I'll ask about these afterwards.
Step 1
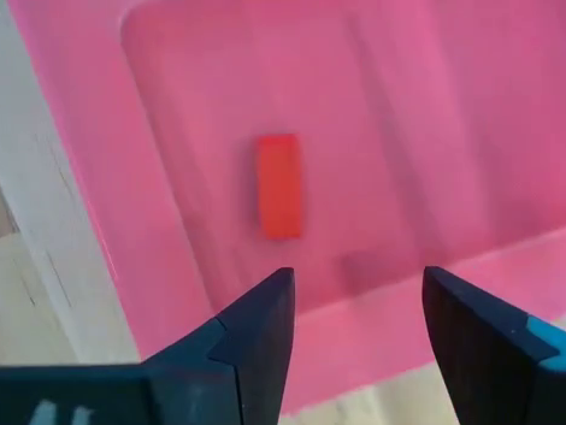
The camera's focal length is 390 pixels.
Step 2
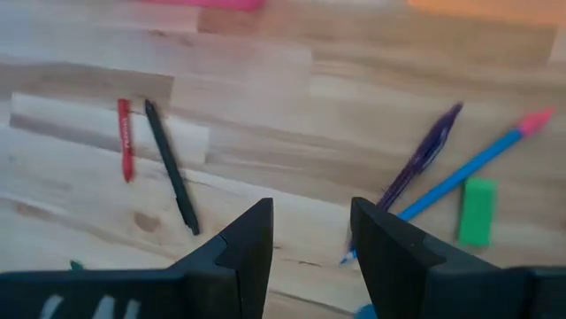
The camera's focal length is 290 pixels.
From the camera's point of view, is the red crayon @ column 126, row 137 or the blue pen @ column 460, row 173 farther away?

the red crayon

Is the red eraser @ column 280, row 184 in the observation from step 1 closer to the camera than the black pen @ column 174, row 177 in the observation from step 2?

yes

